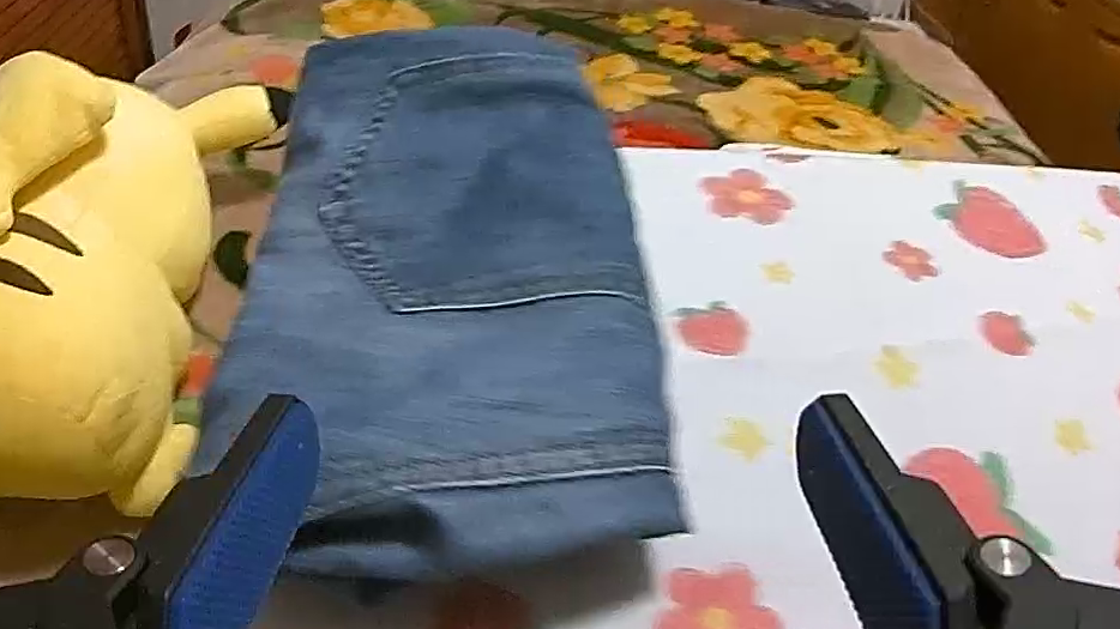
**what is distance between the jeans at [444, 304] and the strawberry-print blanket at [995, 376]
A. 56.0 cm
B. 11.8 cm
C. 25.7 cm**
C

**How much distance lies between the floral bedspread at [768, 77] and the yellow plush toy at [60, 292], point to point?
A. 195.2 cm
B. 106.9 cm**
B

**In the real world, how wide is the jeans?
A. 9.1 cm
B. 16.1 cm**
B

